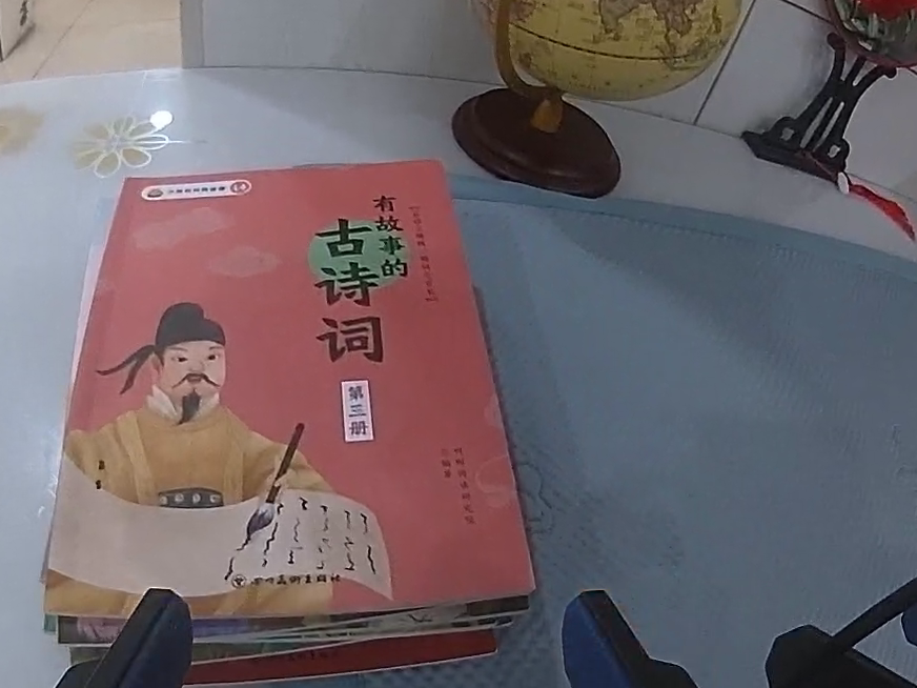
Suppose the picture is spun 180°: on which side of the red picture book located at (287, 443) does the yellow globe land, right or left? Left.
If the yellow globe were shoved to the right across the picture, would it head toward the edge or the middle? The edge.
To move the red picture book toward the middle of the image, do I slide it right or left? Right.
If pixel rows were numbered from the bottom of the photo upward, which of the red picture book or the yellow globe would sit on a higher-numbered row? The yellow globe.
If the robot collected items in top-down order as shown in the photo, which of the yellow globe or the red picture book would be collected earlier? The yellow globe.
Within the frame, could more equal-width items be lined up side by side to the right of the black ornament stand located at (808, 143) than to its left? No.
